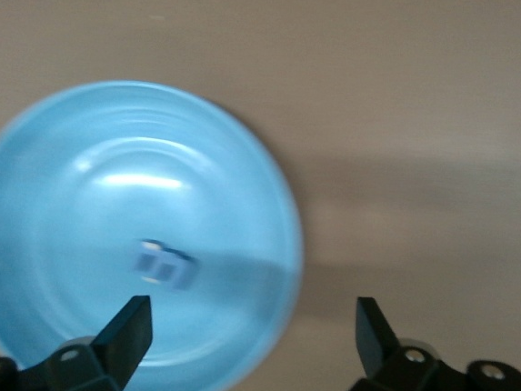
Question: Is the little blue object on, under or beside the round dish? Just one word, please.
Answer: On

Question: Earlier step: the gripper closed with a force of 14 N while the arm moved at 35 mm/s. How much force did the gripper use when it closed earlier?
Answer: The gripper closed with a force of 14 N.

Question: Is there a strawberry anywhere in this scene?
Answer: No, there's no strawberry.

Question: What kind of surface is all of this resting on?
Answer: It is resting on a smooth, tan-brown surface.

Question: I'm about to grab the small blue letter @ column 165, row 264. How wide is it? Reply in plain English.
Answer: 2.4 cm

